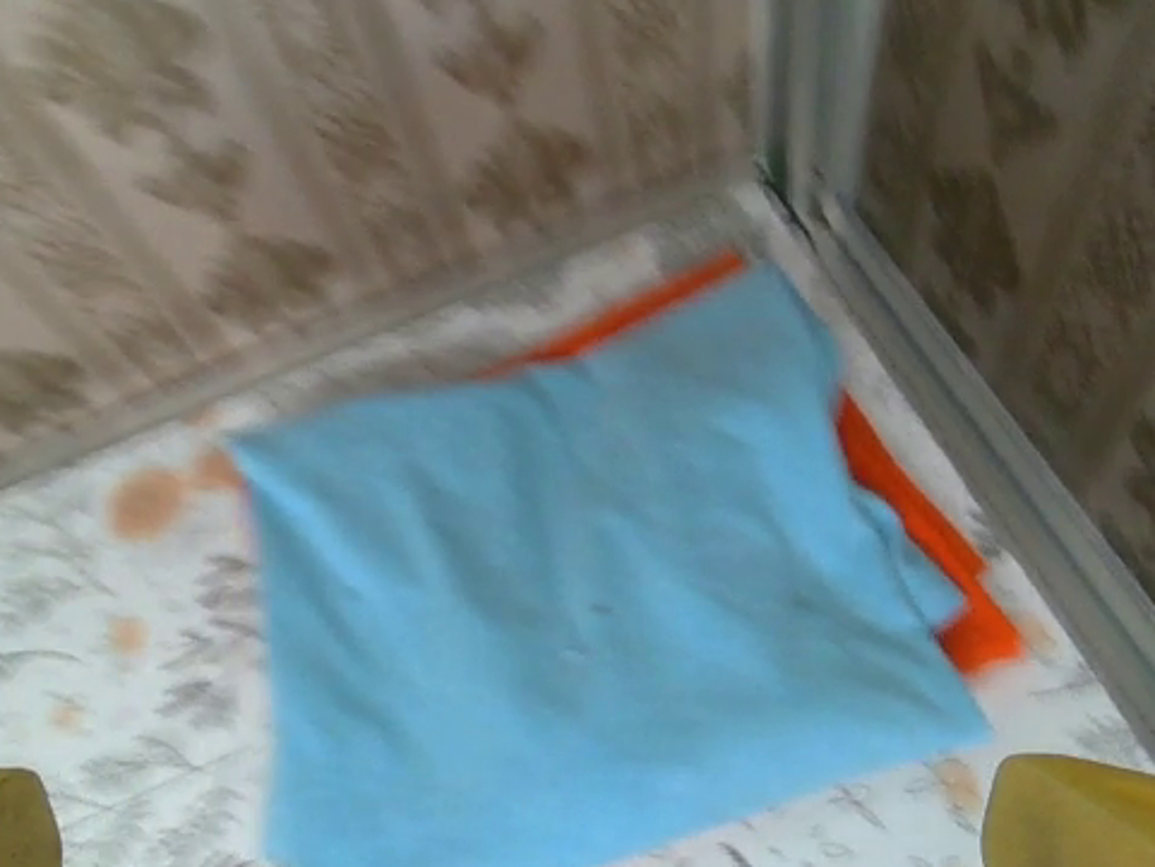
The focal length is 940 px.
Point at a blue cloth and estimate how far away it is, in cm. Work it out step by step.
Location: (594, 613)
Endpoints: (274, 700), (884, 505)
Size in pixels = √((884 − 274)² + (700 − 505)²) = 640 px
True size ≈ 23.1 cm
Distance from the camera = focal length × true size ÷ size in pixels = 940 × 23.1 ÷ 640 = 33.9 cm
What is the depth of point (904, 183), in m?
0.442
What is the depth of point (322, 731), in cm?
33.1
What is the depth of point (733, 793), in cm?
29.5
